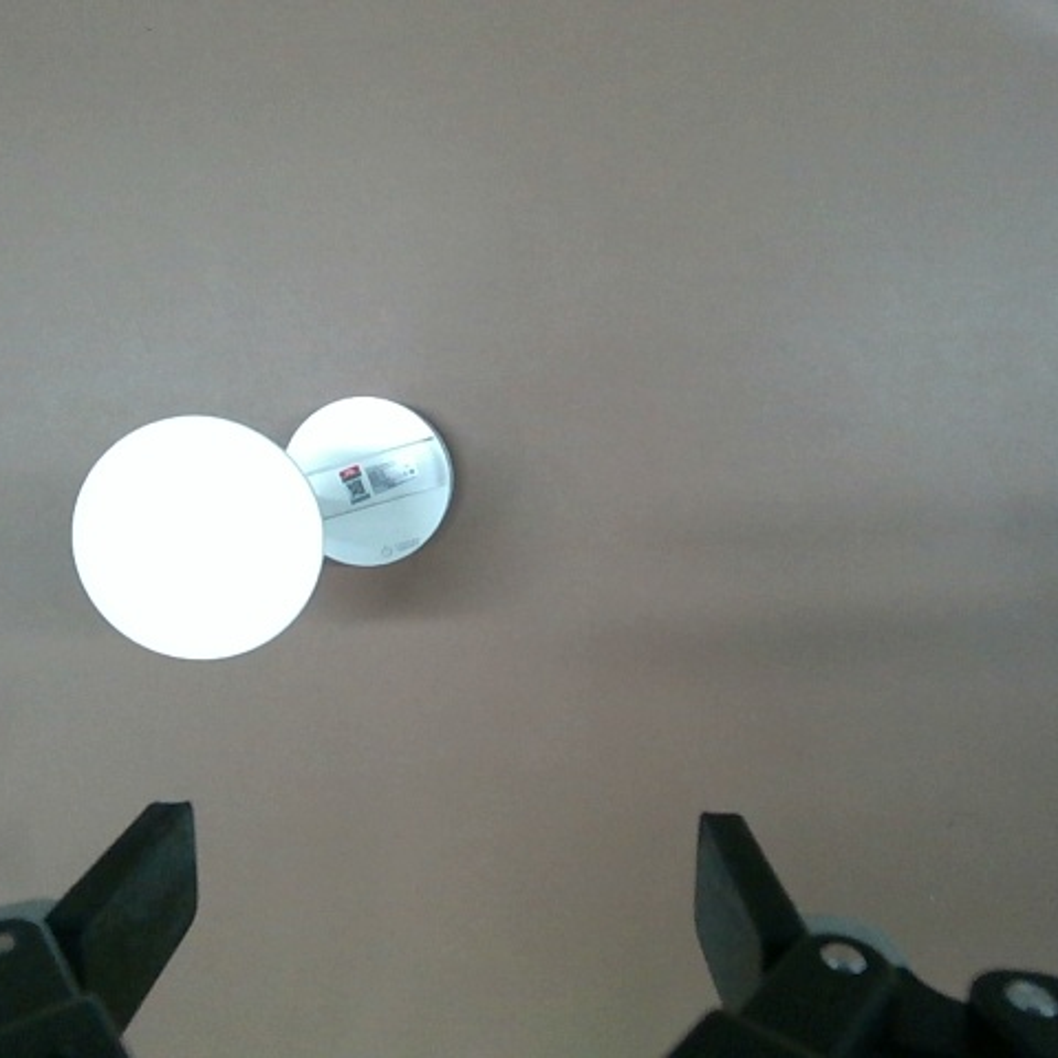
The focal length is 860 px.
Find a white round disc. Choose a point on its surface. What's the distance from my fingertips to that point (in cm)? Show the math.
Where the fingertips would meet: at (447, 861), depth ≈ 16.4 cm
White round disc: at (197, 523), depth ≈ 40.5 cm
Ahead = object depth - fingertip depth = 40.5 - 16.4 = 24.1 cm
Right of the fingertips ≈ -13.4 cm
Down from the fingertips ≈ -6.9 cm
Total distance = √(ahead² + right² + down²) = √(24.1² + (-13.4)² + (-6.9)²) = 28.4 cm
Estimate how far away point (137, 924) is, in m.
0.127
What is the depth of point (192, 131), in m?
0.596
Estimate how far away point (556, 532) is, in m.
0.629
